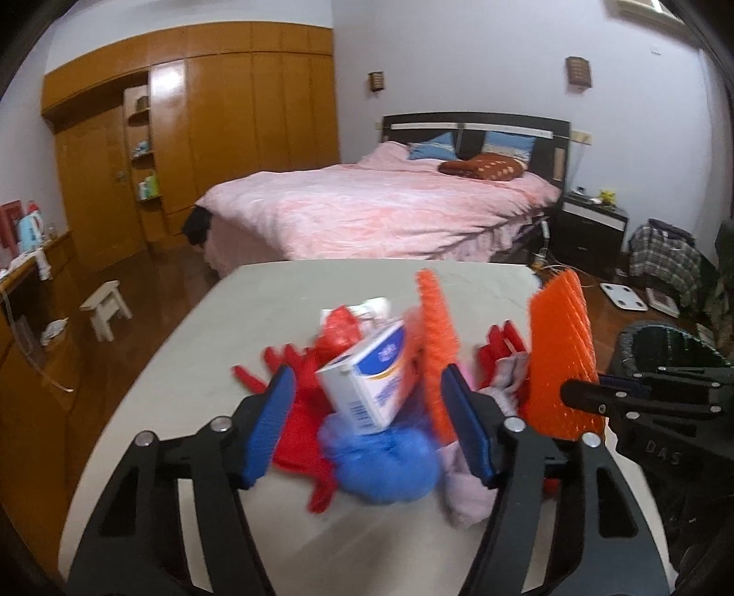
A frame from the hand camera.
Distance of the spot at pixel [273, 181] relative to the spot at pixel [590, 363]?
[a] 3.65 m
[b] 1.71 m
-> [b] 1.71 m
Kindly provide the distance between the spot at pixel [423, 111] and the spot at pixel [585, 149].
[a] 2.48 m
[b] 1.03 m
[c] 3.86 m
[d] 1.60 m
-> [d] 1.60 m
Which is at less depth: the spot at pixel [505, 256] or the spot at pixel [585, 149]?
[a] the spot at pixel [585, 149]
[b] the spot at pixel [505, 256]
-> [b] the spot at pixel [505, 256]
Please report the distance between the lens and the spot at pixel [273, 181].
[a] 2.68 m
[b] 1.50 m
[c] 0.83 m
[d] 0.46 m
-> [b] 1.50 m
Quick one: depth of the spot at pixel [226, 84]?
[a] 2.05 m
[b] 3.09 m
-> [a] 2.05 m
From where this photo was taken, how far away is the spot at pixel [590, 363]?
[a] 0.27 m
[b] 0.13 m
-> [b] 0.13 m
